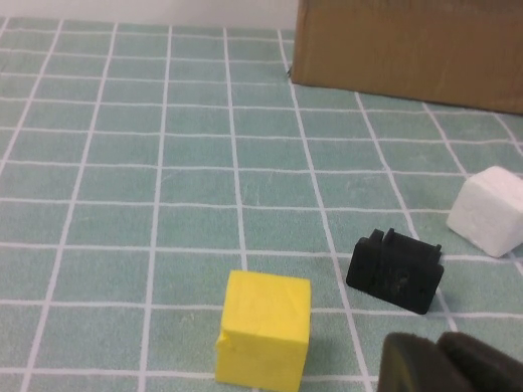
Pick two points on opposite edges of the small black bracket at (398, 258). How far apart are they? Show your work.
Real size: about 3.3 cm
Edges: (384, 300), (407, 236)
Size in the image = sqrt((407 - 384)^2 + (300 - 236)^2) = 68 px
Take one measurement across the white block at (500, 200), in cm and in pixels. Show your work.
Real size: about 4.1 cm
Edges: (476, 244), (514, 175)
Size in the image = sqrt((514 - 476)^2 + (244 - 175)^2) = 79 px
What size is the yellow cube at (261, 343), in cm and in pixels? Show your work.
Real size: about 4.8 cm
Edges: (254, 387), (274, 275)
Size in the image = sqrt((274 - 254)^2 + (387 - 275)^2) = 114 px
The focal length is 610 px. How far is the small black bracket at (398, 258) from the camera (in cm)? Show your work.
Depth = focal length * real size / size in the image = 610 * 3.3 / 68 = 29.6 cm
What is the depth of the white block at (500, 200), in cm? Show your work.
Depth = focal length * real size / size in the image = 610 * 4.1 / 79 = 31.7 cm
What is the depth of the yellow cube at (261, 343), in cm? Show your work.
Depth = focal length * real size / size in the image = 610 * 4.8 / 114 = 25.7 cm
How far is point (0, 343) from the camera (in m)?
0.273
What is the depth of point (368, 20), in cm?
42.8
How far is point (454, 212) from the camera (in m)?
0.337
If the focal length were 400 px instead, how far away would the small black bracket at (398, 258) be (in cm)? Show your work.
Depth = focal length * real size / size in the image = 400 * 3.3 / 68 = 19.4 cm
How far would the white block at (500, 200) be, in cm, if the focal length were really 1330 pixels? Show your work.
Depth = focal length * real size / size in the image = 1330 * 4.1 / 79 = 69.0 cm
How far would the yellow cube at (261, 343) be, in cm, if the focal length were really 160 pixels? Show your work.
Depth = focal length * real size / size in the image = 160 * 4.8 / 114 = 6.7 cm
